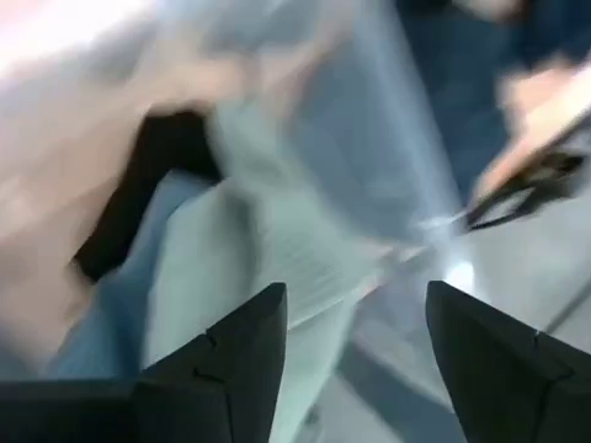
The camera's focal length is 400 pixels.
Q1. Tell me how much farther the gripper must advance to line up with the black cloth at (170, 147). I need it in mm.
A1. 138 millimeters

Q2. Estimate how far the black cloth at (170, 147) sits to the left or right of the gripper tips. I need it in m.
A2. 0.096 meters left

